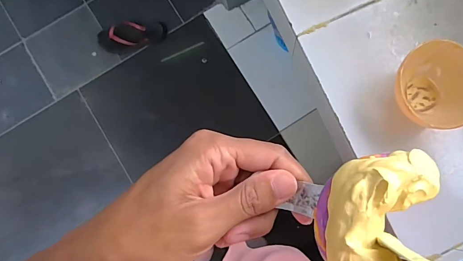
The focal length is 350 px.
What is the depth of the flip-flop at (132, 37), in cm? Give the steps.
Edges: (98, 43), (167, 26)
Real size ≈ 28.6 cm
Size in the image = √((167 − 98)² + (43 − 26)²) = 71 px
Depth = focal length × real size / size in the image = 350 × 28.6 / 71 = 141.0 cm
